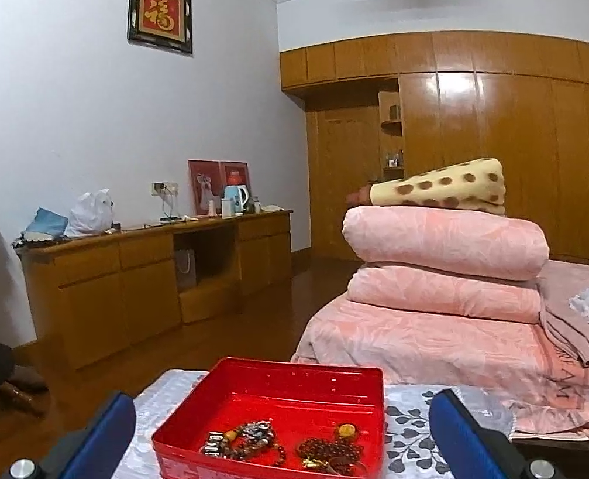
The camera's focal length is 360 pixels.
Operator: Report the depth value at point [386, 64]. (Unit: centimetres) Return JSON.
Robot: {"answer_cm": 325.1}
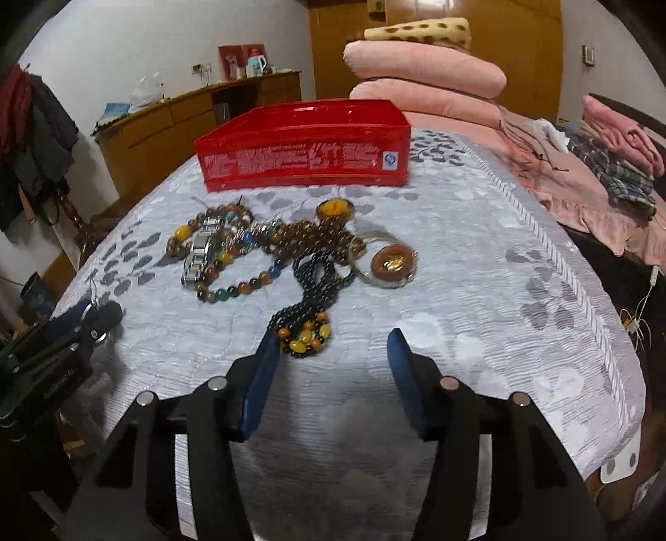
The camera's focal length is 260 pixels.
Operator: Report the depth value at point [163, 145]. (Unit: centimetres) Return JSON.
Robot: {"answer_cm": 119.9}
